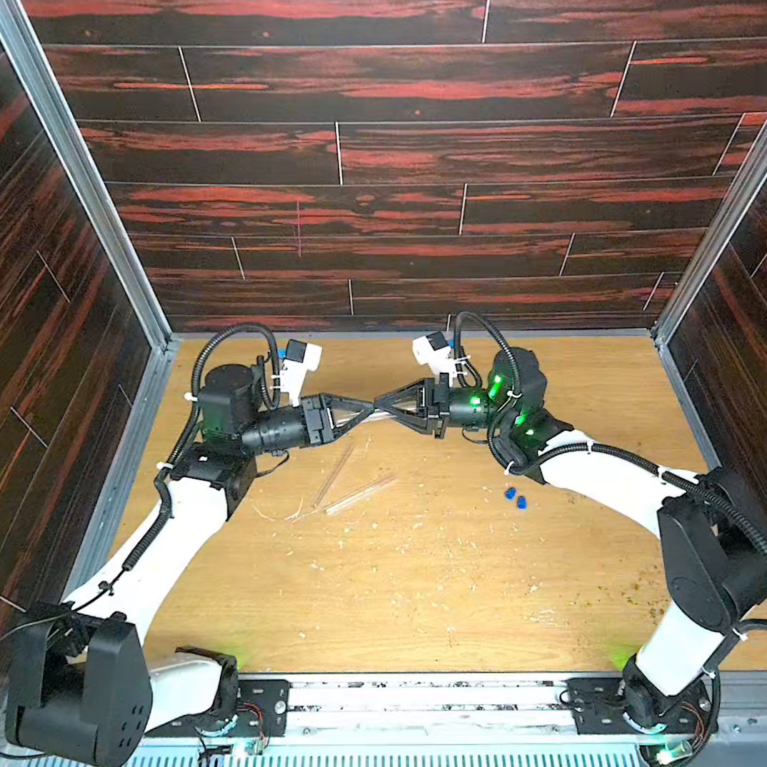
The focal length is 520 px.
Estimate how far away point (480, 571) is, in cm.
87.8
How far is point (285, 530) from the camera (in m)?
0.929
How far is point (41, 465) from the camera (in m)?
0.841
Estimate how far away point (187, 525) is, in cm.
52.3
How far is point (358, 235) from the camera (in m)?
1.023
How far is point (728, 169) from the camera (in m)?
0.940
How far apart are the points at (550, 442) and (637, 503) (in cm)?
13.8
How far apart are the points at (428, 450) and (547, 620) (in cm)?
35.9
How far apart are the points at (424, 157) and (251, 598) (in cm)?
79.2
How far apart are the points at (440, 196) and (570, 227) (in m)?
0.271
